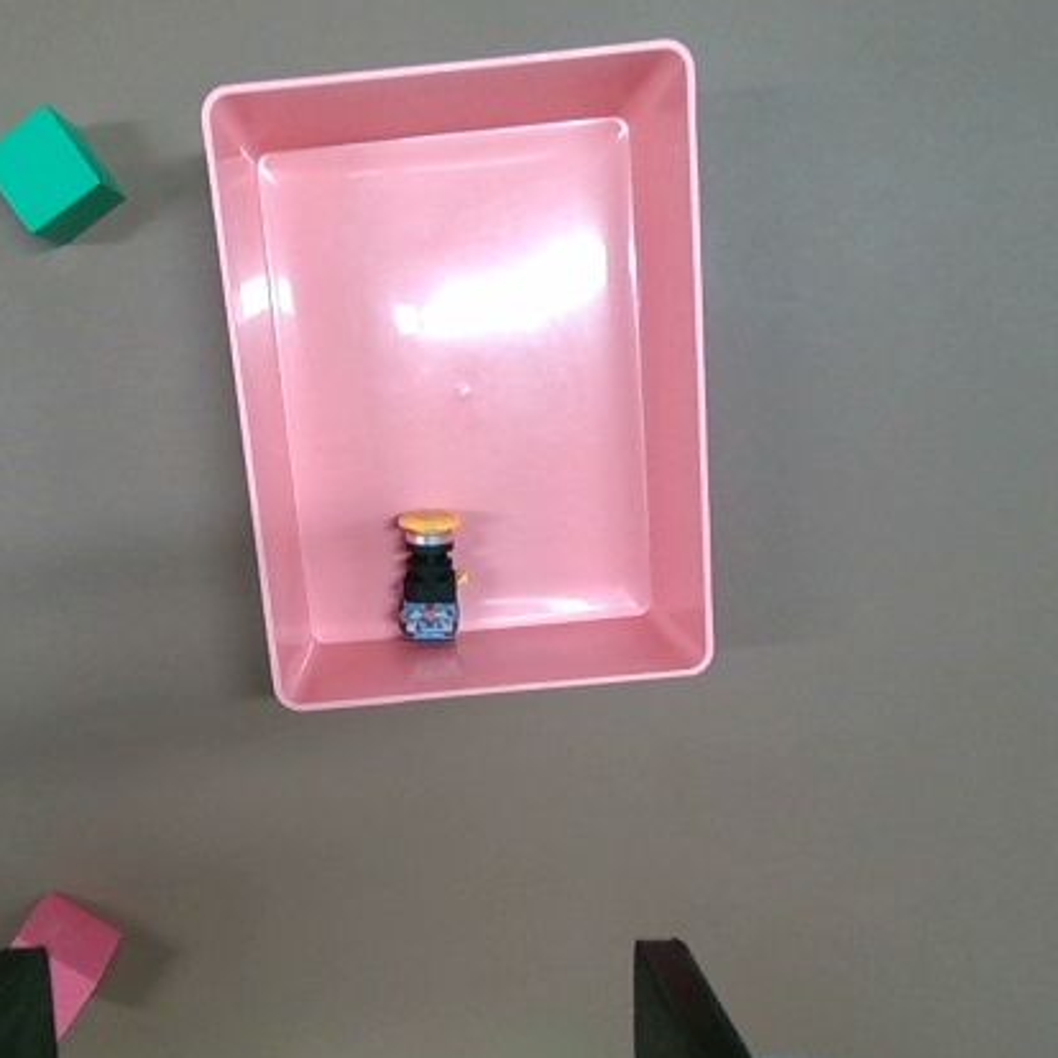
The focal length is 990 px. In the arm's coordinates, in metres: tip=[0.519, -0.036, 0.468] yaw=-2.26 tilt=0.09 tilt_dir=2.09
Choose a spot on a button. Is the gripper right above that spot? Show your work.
Button: at (430, 571)
Going straight down, the gripper lands at: (409, 545)
Error right in the image ≈ 0.013 m
Error up in the image ≈ -0.015 m
Image right, in the arm's axes = (cos(yaw), sin(yaw)) = (cos(-2.26), sin(-2.26)) = (-0.636, -0.772)
Image up, in the arm's axes = (-sin(yaw), cos(yaw)) = (0.772, -0.636)
Move = error right × image right + error up × image up = 0.013 × (-0.636, -0.772) + (-0.015) × (0.772, -0.636) = (-0.020, 0.000) m
Target = tip + move = (0.519, -0.036) + (-0.020, 0.000) = (0.499, -0.036) m
Distance to move = √((-0.020)² + 0.000²) = 0.02000 m
Lined up (within 0.02 m)? 0.02000 ≥ 0.02, so no
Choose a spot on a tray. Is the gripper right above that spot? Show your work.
Tray: at (249, 389)
Going straight down, the gripper lands at: (409, 545)
Error right in the image ≈ -0.084 m
Error up in the image ≈ 0.094 m
Image right, in the arm's axes = (cos(yaw), sin(yaw)) = (cos(-2.26), sin(-2.26)) = (-0.636, -0.772)
Image up, in the arm's axes = (-sin(yaw), cos(yaw)) = (0.772, -0.636)
Move = error right × image right + error up × image up = -0.084 × (-0.636, -0.772) + 0.094 × (0.772, -0.636) = (0.126, 0.005) m
Target = tip + move = (0.519, -0.036) + (0.126, 0.005) = (0.645, -0.031) m
Distance to move = √(0.126² + 0.005²) = 0.126 m
Lined up (within 0.02 m)? 0.126 ≥ 0.02, so no
